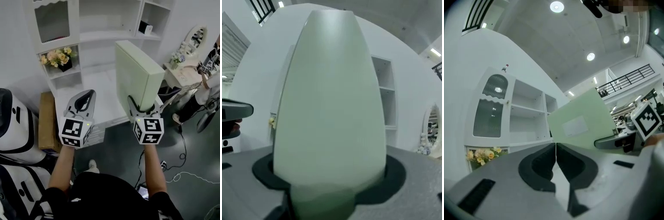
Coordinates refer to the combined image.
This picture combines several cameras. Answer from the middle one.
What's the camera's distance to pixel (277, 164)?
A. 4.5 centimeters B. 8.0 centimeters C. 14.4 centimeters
A.
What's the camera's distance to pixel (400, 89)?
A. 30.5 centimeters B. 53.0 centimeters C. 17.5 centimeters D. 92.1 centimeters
D.
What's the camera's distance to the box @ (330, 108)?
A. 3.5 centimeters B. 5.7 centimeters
B.
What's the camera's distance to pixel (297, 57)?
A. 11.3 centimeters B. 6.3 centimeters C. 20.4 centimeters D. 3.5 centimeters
B.
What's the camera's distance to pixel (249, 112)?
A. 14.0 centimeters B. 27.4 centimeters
A.
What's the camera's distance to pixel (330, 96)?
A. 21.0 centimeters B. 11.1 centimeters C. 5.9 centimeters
C.
